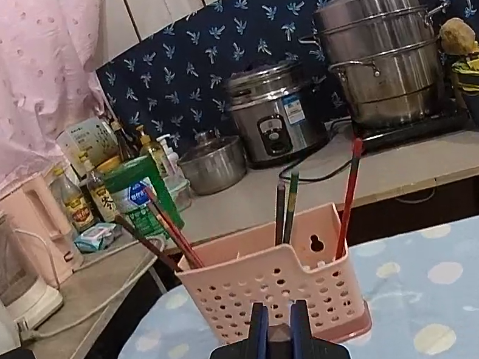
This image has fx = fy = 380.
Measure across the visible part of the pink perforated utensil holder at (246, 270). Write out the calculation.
Real size ≈ 18.0 cm
Opposite edges: (202, 314), (352, 266)
Apparent size = √((352 - 202)² + (314 - 266)²) = 157 px
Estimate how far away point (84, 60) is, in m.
1.119
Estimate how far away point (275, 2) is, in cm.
103.8
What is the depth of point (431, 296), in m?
0.428
